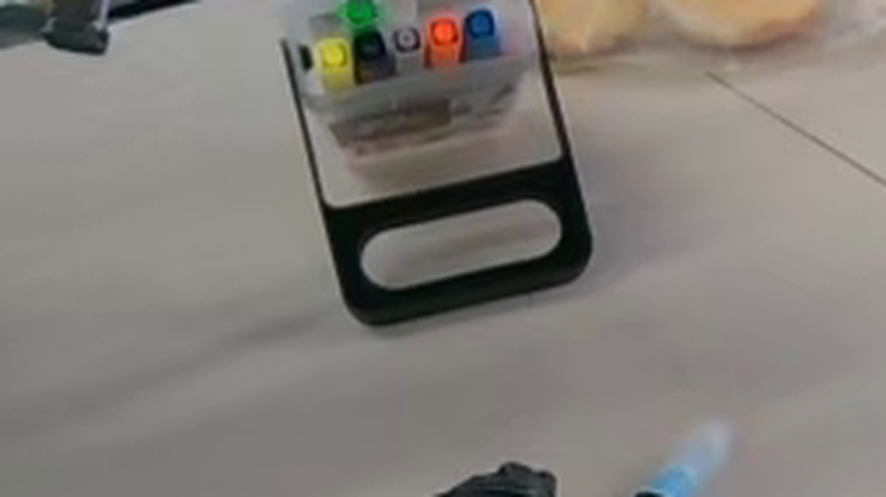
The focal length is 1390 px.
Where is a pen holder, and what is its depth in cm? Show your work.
Location: (414, 145)
Endpoints: (405, 9), (475, 301)
Size in the image = √((475 − 405)² + (301 − 9)²) = 300 px
Actual size ≈ 8.4 cm
Depth = focal length × actual size / size in the image = 1390 × 8.4 / 300 = 38.9 cm
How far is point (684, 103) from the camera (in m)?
0.516
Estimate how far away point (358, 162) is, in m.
0.403
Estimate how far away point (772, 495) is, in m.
0.316
